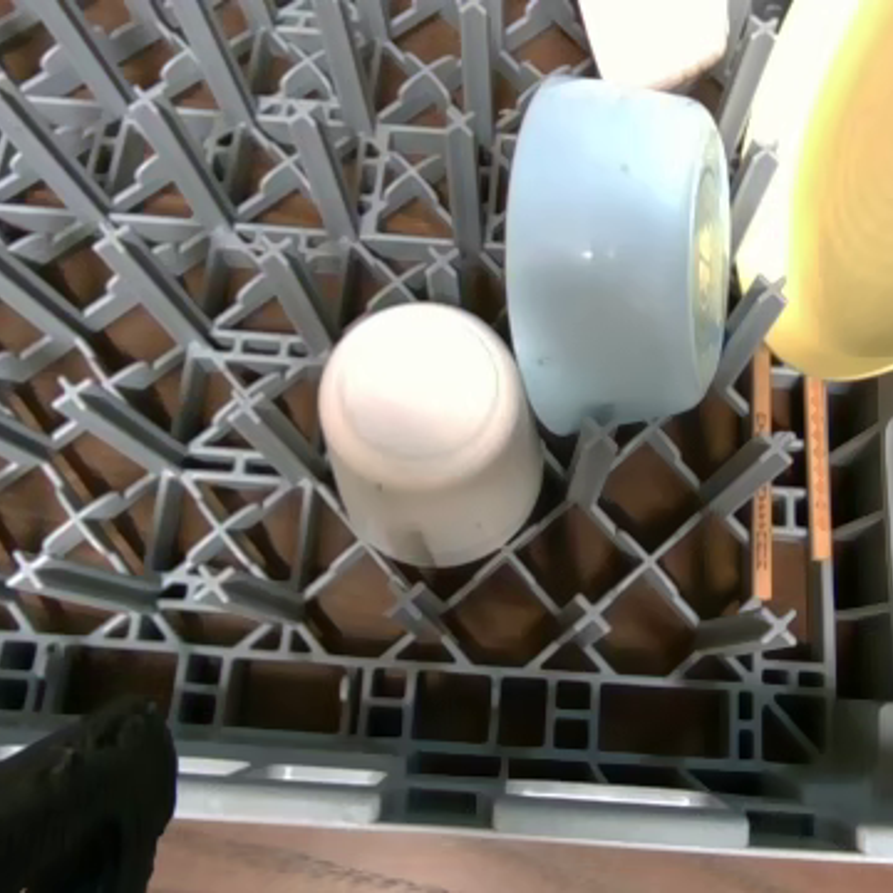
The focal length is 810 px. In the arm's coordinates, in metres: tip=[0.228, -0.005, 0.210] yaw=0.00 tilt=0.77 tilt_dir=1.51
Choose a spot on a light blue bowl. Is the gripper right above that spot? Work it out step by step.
Light blue bowl: at (621, 172)
Spot straight below the gripper: (507, 714)
Offset right in the image ≈ 0.026 m
Offset up in the image ≈ 0.144 m
Image right, in the arm's axes = (cos(yaw), sin(yaw)) = (cos(0.00), sin(0.00)) = (1.000, 0.000)
Image up, in the arm's axes = (-sin(yaw), cos(yaw)) = (0.000, 1.000)
Move = offset right × image right + offset up × image up = 0.026 × (1.000, 0.000) + 0.144 × (0.000, 1.000) = (0.026, 0.144) m
Goal = tip + move = (0.228, -0.005) + (0.026, 0.144) = (0.254, 0.139) m
Length of the move = √(0.026² + 0.144²) = 0.146 m
Lined up (within 0.02 m)? 0.146 ≥ 0.02, so no
